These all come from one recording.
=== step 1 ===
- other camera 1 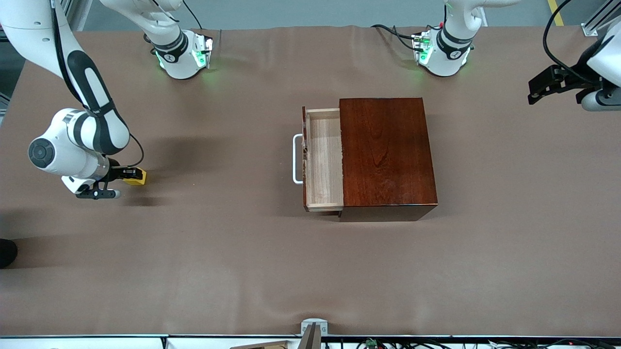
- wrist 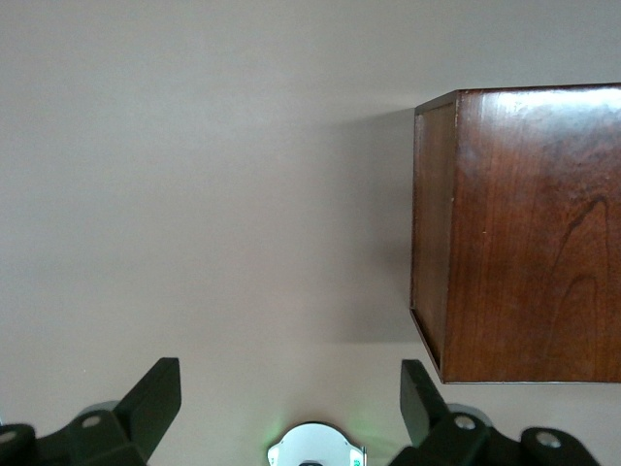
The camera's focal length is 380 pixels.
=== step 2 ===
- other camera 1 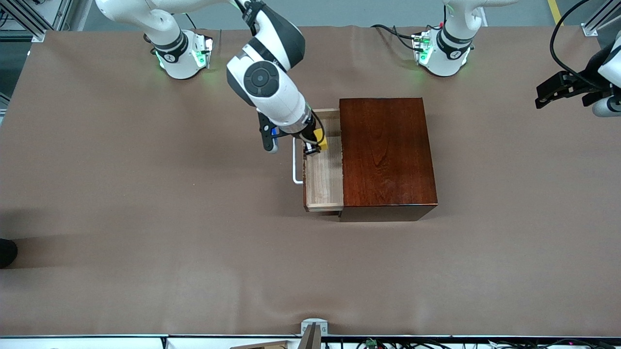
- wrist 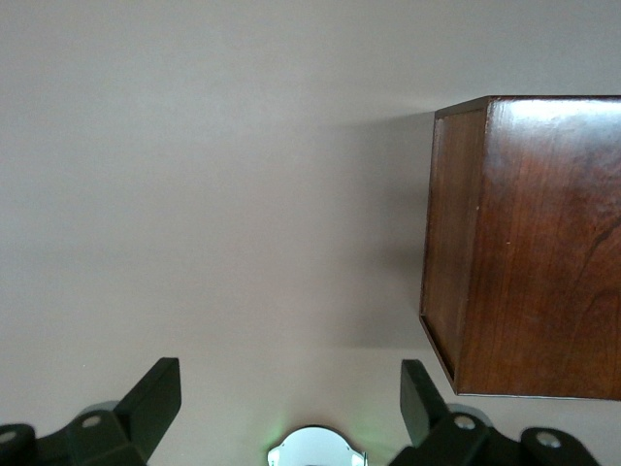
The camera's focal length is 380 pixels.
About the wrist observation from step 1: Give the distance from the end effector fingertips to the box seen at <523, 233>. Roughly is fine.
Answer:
14in
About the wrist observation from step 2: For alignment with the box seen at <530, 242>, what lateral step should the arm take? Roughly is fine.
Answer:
right by 10in
